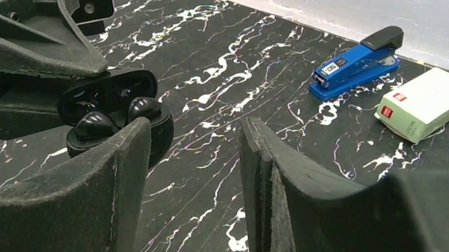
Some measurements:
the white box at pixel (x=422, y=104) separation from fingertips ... 34 cm
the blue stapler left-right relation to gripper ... right
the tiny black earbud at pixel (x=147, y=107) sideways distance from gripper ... left by 2 cm
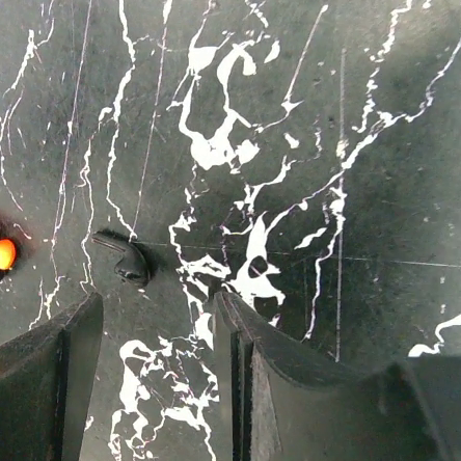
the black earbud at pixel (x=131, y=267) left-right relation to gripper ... left
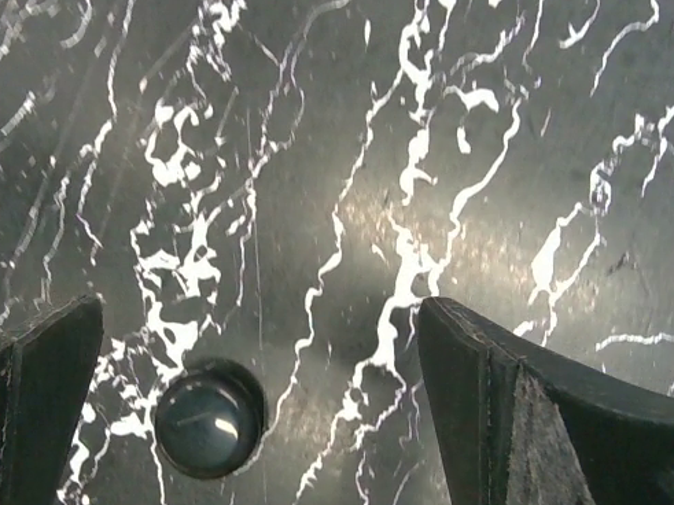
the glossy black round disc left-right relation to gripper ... left
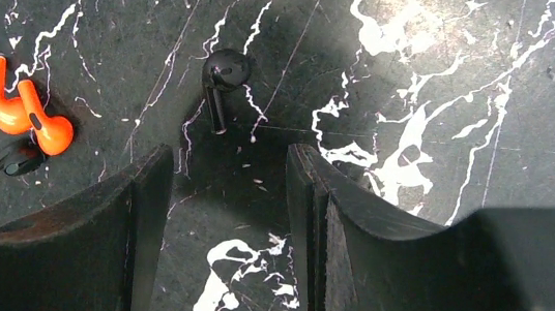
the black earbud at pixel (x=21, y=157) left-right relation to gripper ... left
